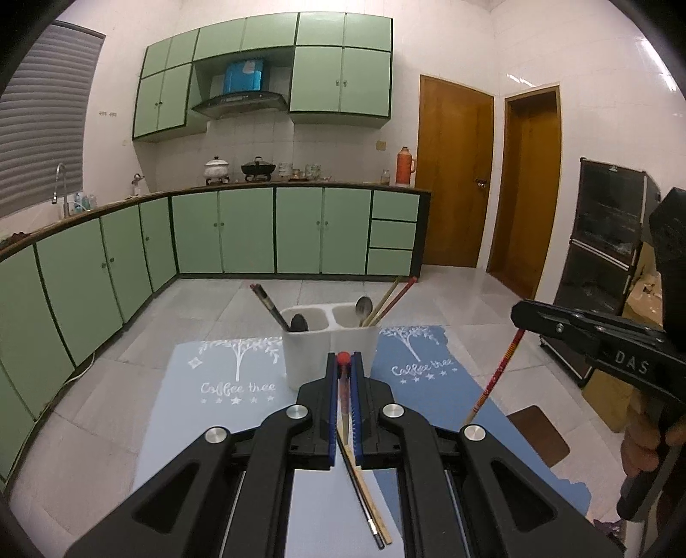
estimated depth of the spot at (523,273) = 86.2 in
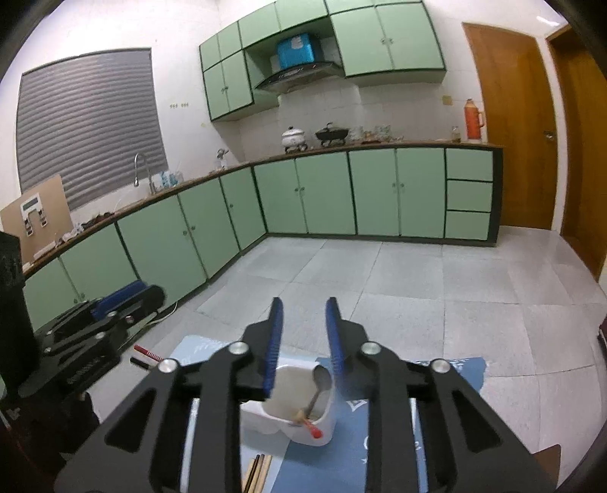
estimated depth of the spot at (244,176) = 80.0 in
